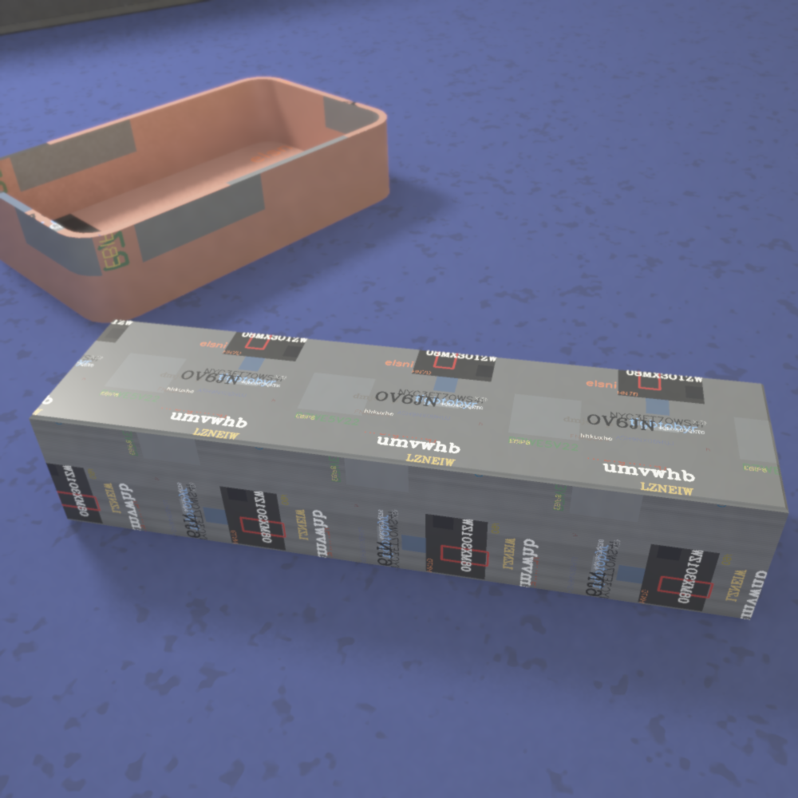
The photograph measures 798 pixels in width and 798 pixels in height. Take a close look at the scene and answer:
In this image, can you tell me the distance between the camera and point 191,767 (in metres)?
0.17

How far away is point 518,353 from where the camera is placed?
0.29 m

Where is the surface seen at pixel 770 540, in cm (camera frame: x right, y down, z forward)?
(8.0, 3.0, 18.2)

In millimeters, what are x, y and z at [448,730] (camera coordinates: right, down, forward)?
(10, 70, 180)

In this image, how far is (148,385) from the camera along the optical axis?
21.6cm

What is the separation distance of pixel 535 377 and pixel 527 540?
0.04m

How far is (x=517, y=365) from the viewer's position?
0.717ft

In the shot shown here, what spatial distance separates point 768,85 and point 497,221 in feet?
0.77

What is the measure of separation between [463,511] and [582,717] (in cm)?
5.1

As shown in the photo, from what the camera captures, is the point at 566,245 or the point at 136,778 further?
the point at 566,245

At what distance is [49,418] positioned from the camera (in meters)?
0.21

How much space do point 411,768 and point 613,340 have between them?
0.549 ft

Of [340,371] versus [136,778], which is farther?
[340,371]

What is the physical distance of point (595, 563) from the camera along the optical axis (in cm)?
19.8

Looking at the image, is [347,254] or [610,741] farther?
[347,254]

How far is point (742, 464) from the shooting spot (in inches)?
7.39

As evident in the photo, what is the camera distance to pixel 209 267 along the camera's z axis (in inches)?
12.86
